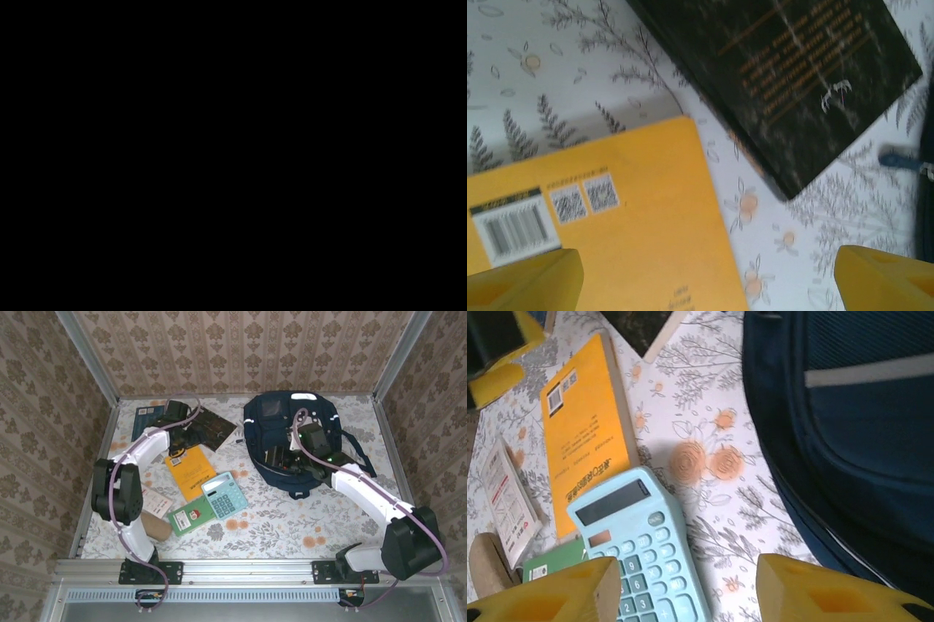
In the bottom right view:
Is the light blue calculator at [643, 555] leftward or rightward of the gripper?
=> left
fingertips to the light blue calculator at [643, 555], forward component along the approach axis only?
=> approx. 15.1 cm
